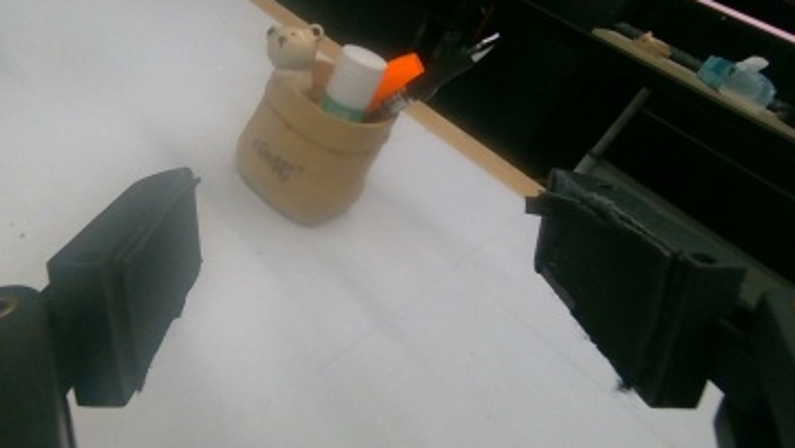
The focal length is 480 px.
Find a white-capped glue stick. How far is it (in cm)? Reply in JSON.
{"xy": [361, 67], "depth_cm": 24.5}
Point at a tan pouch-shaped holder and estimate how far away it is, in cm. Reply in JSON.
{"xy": [305, 153], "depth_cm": 26.6}
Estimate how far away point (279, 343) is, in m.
0.22
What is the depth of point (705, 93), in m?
0.93
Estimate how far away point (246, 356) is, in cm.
21.1
